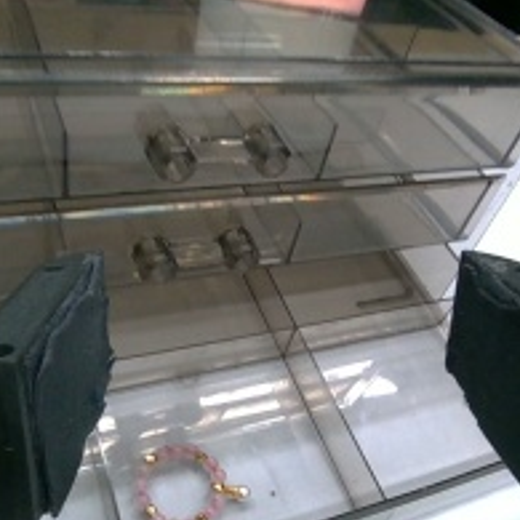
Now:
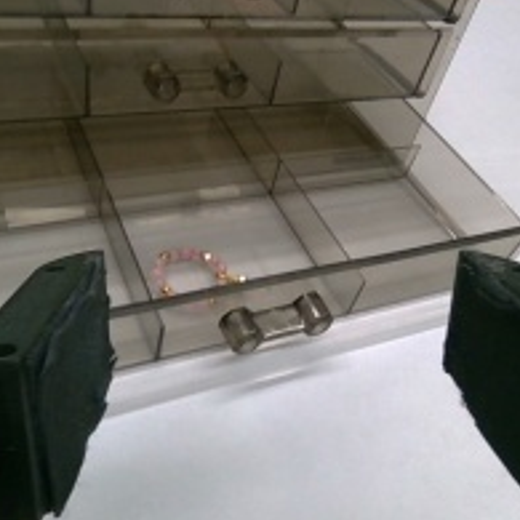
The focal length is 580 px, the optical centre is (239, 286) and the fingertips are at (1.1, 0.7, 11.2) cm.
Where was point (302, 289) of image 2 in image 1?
out of view
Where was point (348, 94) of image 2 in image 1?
[378, 246]
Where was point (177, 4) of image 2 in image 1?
[176, 185]
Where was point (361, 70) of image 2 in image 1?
[396, 219]
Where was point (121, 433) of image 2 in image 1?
out of view
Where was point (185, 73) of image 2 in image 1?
[184, 245]
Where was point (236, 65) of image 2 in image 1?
[246, 232]
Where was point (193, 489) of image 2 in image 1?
out of view
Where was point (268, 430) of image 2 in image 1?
out of view
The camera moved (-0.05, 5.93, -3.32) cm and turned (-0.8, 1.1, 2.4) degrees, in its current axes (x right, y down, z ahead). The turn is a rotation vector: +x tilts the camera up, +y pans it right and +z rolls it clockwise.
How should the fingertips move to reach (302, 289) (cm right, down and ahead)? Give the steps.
Same point in image 1: out of view, so can't triangulate
Depth by eye ≈ 17.9 cm
Right of the camera = (x - centre x) × depth / focal length = (302 - 239) × 17.9 / 580 = 1.9 cm
Down from the camera = (y - centre y) × depth / focal length = (289 - 286) × 17.9 / 580 = 0.1 cm
From the fingertips = (right, down, depth) - fingertips = (1.9, 0.1, 17.9) - (1.1, 0.7, 11.2) = (0.8, -0.6, 6.7) cm
Is that point where the fingertips would close? no
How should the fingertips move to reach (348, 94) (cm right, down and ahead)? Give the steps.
Same point in image 1: (378, 246)
Lens distortion: small
Without the rotation = (378, 246) rotated by (0.8, -1.1, -2.4) degrees = (364, 233)
Parallax in y = 233 - 94 = 139 px
Pixels from centre = 233 - 286 = -53 px
Depth = (focal length × move down - pixels from centre × move ahead) / parallax = (580 × 5.93 - (-53) × (-3.32)) / 139 = (3439.4 - 175.96) / 139 = 3263.44 / 139 = 23.5 cm
Right of the camera = (x - centre x) × depth / focal length = (348 - 239) × 23.5 / 580 = 4.4 cm
Down from the camera = (y - centre y) × depth / focal length = (94 - 286) × 23.5 / 580 = -7.8 cm
From the fingertips = (right, down, depth) - fingertips = (4.4, -7.8, 23.5) - (1.1, 0.7, 11.2) = (3.3, -8.5, 12.3) cm
Is that point where the fingertips would close? no
